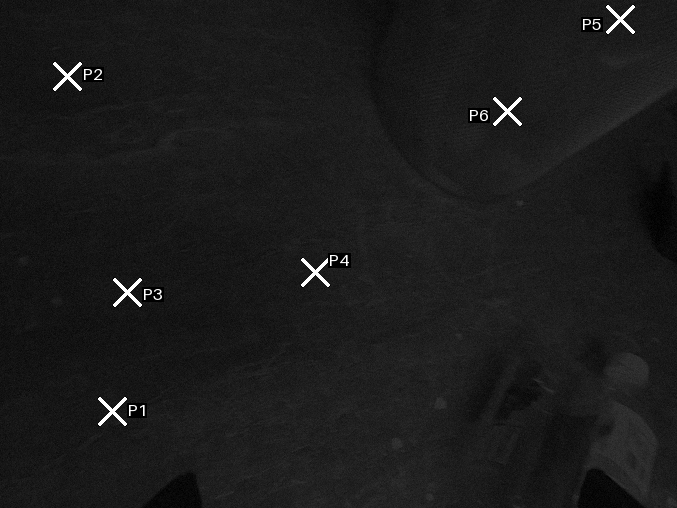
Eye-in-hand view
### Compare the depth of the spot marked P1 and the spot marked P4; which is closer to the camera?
the spot marked P1

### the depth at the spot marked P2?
30.2 cm

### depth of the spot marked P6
29.4 cm

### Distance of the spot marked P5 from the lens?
21.5 cm

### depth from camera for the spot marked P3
26.2 cm

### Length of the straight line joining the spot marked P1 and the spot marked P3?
6.7 cm

